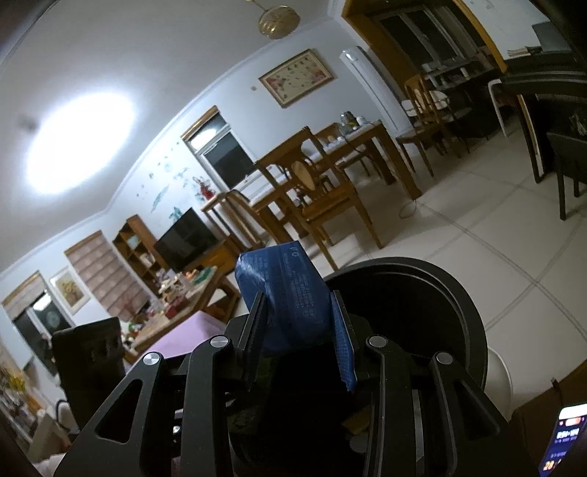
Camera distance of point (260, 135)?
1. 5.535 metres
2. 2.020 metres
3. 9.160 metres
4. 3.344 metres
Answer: 4
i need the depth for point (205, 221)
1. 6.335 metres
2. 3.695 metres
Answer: 2
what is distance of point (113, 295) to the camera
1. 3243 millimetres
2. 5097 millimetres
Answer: 1
